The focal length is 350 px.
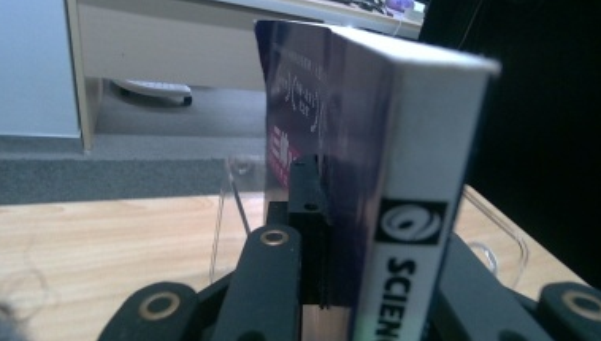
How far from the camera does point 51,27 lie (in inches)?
44.42

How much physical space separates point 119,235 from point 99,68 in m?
1.155

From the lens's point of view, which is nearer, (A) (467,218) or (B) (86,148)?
(A) (467,218)

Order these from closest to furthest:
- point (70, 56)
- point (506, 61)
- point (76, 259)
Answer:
point (76, 259) → point (70, 56) → point (506, 61)

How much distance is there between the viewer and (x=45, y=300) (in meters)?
0.298

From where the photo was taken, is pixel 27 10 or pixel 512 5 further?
pixel 512 5

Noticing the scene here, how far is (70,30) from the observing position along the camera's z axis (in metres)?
1.151

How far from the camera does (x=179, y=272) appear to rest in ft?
1.164

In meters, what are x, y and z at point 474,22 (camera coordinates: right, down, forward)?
(0.669, -0.566, 1.307)

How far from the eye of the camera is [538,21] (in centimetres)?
124.6

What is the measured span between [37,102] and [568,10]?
6.260ft

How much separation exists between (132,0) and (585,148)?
5.271 ft

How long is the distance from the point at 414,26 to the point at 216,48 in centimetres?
94.6

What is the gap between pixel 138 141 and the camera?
157.7 centimetres

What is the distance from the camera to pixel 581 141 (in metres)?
1.135

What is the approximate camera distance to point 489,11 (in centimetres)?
130.7

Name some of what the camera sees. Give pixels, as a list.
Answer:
- magazine (341, 156)
- rack (233, 203)

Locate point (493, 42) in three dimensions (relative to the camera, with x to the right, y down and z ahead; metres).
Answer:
(0.774, -0.514, 1.366)
